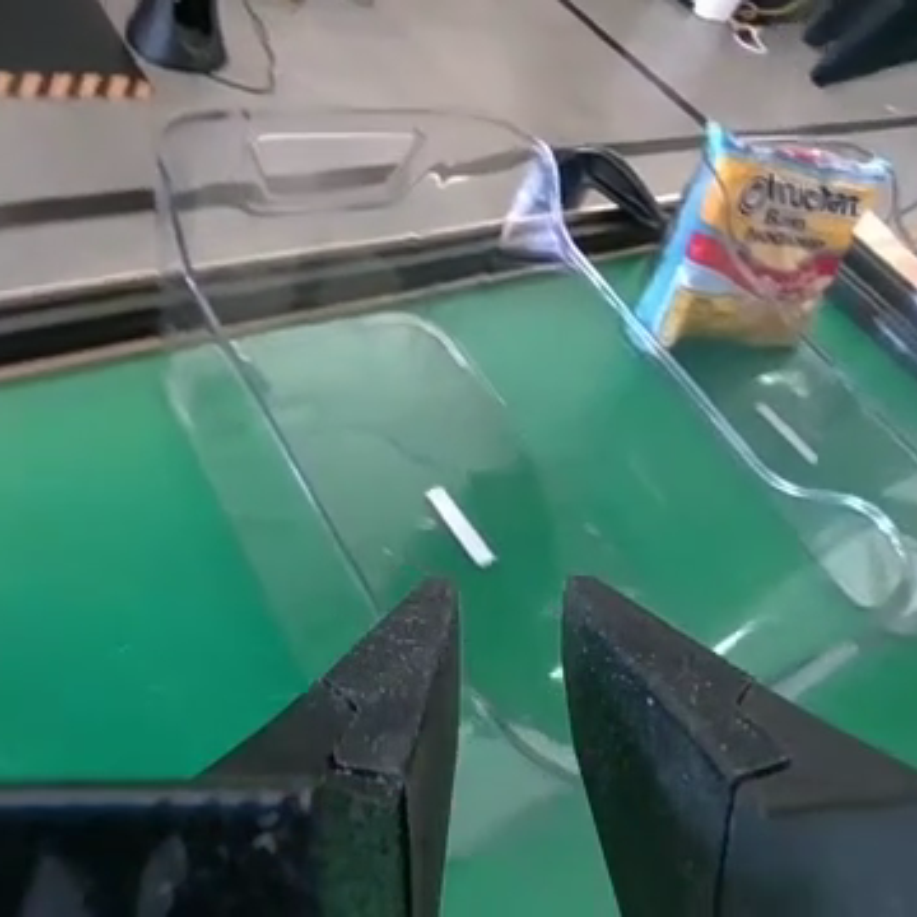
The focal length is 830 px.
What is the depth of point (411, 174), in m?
0.353
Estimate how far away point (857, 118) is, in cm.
344.1
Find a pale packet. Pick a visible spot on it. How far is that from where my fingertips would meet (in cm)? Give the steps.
Where the fingertips would meet: pixel (513, 610), depth ≈ 11.0 cm
Pale packet: pixel (762, 235), depth ≈ 42.3 cm
Forward = object depth - fingertip depth = 42.3 - 11.0 = 31.3 cm
Right of the fingertips ≈ 15.7 cm
Down from the fingertips ≈ -13.8 cm
Total distance = √(forward² + right² + down²) = √(31.3² + 15.7² + (-13.8)²) = 37.6 cm
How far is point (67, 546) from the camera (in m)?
0.283
